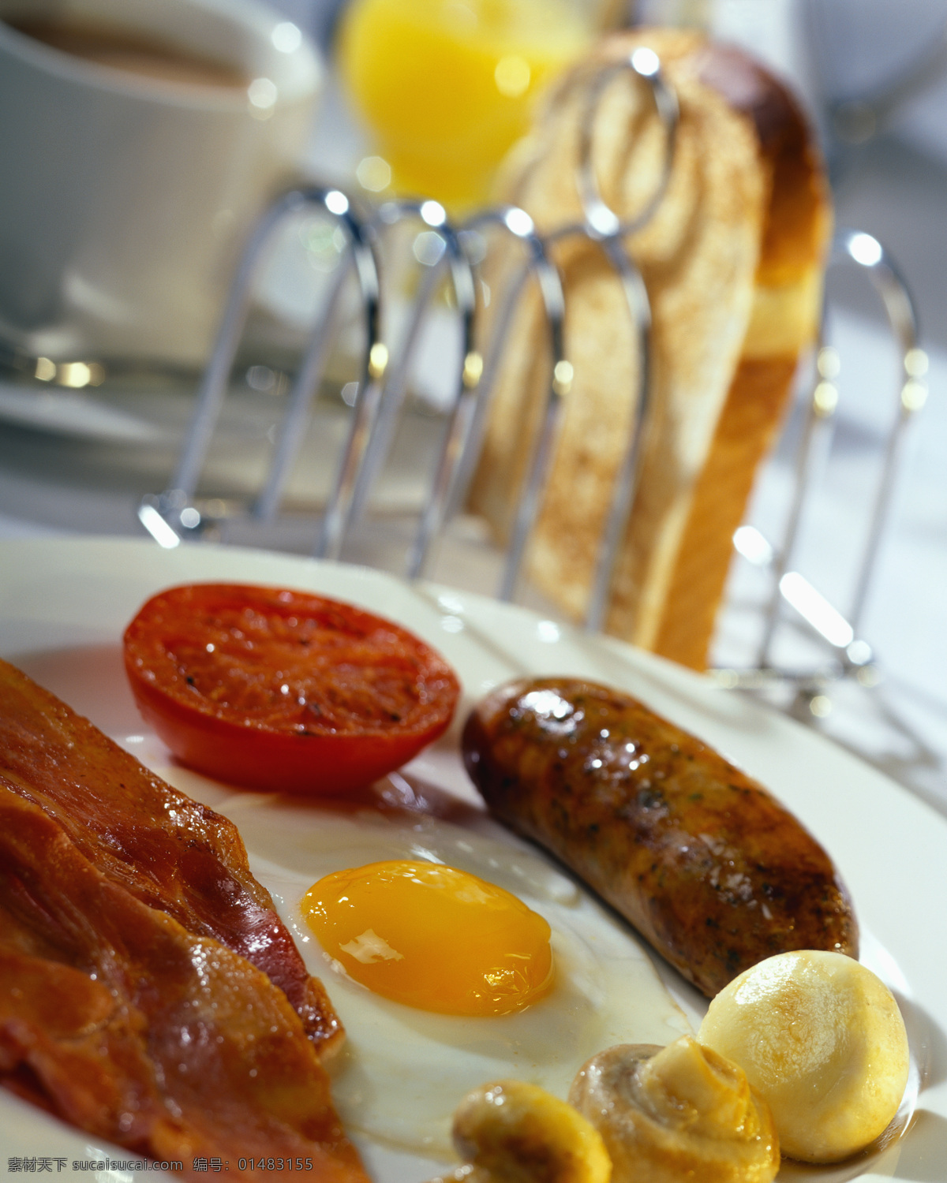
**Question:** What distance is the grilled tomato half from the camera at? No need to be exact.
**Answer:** around 0.33 m

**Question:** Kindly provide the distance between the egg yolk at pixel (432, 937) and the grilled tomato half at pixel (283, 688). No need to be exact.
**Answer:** around 0.06 m

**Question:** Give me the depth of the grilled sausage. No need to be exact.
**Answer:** around 0.32 m

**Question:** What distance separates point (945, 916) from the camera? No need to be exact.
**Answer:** around 0.33 m

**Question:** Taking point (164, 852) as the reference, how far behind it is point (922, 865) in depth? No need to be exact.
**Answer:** around 0.06 m

